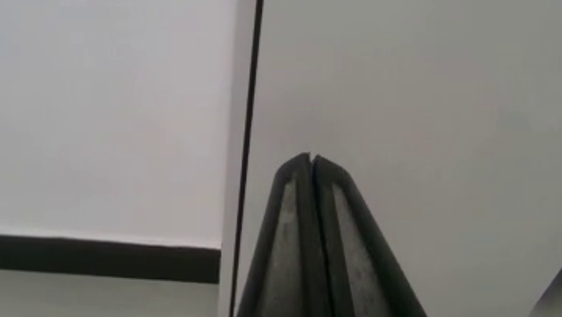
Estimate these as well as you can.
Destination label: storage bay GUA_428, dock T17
From the surface at column 157, row 229, how far is the spot at pixel column 478, row 110? Use a full sentence. Going straight from the surface at column 157, row 229 to the spot at pixel column 478, row 110 covers 43.2 centimeters.
Length of the straight line joining the surface at column 471, row 195 and the surface at column 537, row 88? Use a full sentence. The segment joining the surface at column 471, row 195 and the surface at column 537, row 88 has a length of 6.4 centimeters.
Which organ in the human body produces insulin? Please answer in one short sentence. Insulin is produced by the pancreas.
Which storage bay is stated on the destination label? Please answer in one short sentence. The stated storage bay is GUA_428.
Would the surface at column 5, row 118 be farther from the viewpoint than the spot at pixel column 478, row 110? yes
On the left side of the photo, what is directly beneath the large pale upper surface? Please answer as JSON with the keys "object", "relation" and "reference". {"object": "dark horizontal strip", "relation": "under", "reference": "large pale upper surface"}
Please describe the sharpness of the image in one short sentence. The image is somewhat soft and lacks fine detail.
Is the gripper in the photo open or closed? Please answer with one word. Closed
Checking: how far is the surface at column 157, row 229 from my camera right now? Use a full sentence. The camera depth at the surface at column 157, row 229 is 58.7 centimeters.
